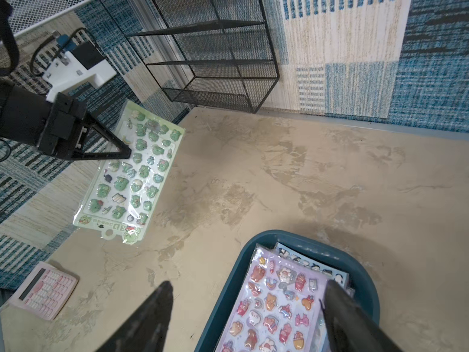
Suppose you drive the end effector forward by 100 mm. Would you still come up short of the green sticker sheet near (x=131, y=176)?
=> Yes
Checking: how far is the storage box near (x=290, y=237) from my camera right now? Report lengths in mm. Leave out the unit.
=> 279
In which direction and by how much should the end effector translate sideways to align with the storage box near (x=290, y=237)? Report lengths in mm. Leave out the unit. Use signs: + is right.
=> +57
Q: lateral offset of the green sticker sheet near (x=131, y=176) from the end effector's fingertips. Report lengths in mm. Leave out the unit. Count right as positive.
=> -190
